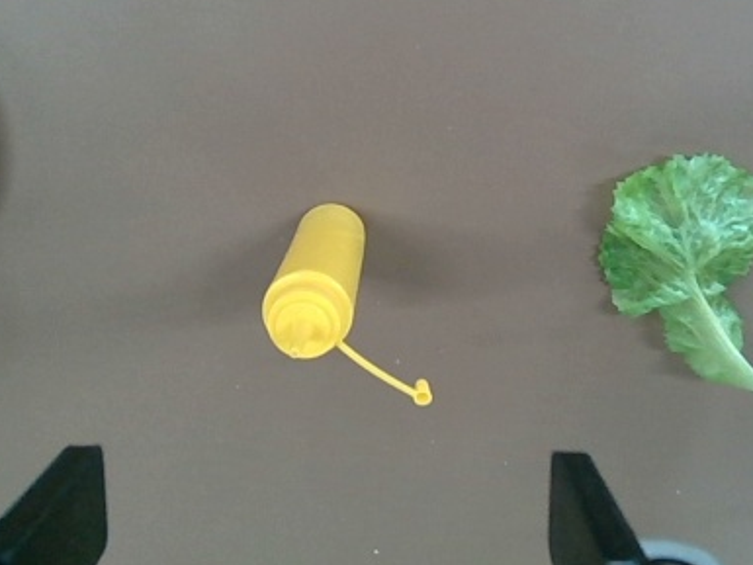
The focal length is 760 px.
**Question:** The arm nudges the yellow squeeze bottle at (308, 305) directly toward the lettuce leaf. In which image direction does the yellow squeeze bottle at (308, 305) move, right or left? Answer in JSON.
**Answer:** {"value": "right"}

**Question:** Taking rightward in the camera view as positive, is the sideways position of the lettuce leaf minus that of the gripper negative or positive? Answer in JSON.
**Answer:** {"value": "positive"}

